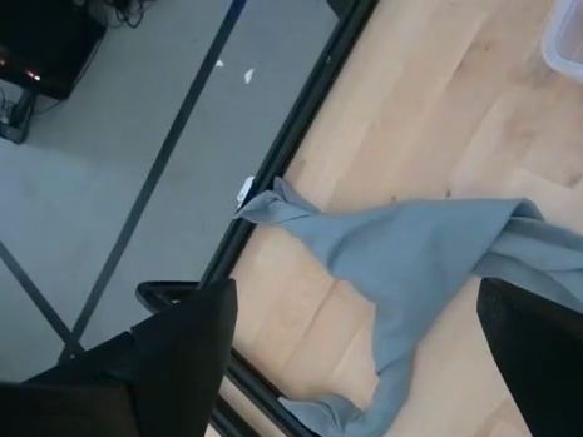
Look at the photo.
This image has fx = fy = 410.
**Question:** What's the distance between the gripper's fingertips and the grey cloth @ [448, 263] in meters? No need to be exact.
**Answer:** 0.24 meters

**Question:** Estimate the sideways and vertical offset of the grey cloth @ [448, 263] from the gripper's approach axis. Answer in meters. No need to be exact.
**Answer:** 0.09 meters to the right / 0.08 meters down

